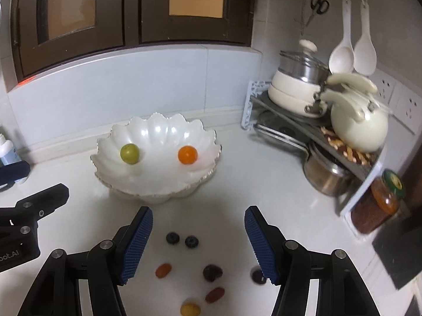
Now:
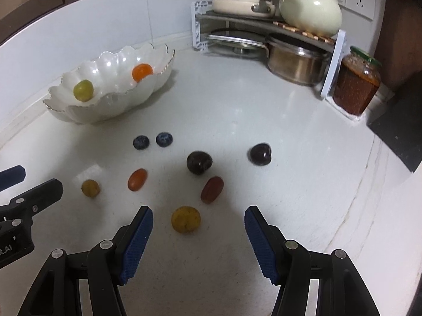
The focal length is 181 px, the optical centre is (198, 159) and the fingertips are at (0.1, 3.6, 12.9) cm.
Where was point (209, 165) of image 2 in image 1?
[219, 277]
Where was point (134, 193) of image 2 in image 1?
[158, 279]
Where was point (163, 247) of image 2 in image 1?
out of view
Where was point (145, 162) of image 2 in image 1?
[172, 257]
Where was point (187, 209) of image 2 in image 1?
[192, 304]
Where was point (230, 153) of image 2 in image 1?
[238, 267]
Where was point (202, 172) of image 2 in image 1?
[212, 281]
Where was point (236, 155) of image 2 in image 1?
[242, 270]
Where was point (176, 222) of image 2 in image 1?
[183, 309]
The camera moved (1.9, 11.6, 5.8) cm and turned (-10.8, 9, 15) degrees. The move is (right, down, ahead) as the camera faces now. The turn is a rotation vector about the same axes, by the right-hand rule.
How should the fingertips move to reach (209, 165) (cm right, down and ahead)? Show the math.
In image 1: (219, 277)
Lens distortion: too large to triangulate
Depth by eye ≈ 20.5 cm
Right of the camera = (x − centre x) × depth / focal length = (209 − 198) × 20.5 / 181 = 1.2 cm
Down from the camera = (y − centre y) × depth / focal length = (165 − 159) × 20.5 / 181 = 0.7 cm
From the fingertips = (right, down, depth) − fingertips = (1.2, 0.7, 20.5) − (0.1, 3.6, 12.9) = (1.1, -2.9, 7.6) cm
Between the fingers? no
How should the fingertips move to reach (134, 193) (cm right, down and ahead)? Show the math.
In image 1: (158, 279)
Lens distortion: too large to triangulate
Depth by eye ≈ 19.9 cm
Right of the camera ≈ -7.5 cm
Down from the camera ≈ 3.9 cm
From the fingertips = (right, down, depth) − fingertips = (-7.5, 3.9, 19.9) − (0.1, 3.6, 12.9) = (-7.6, 0.3, 7.0) cm
Between the fingers? no
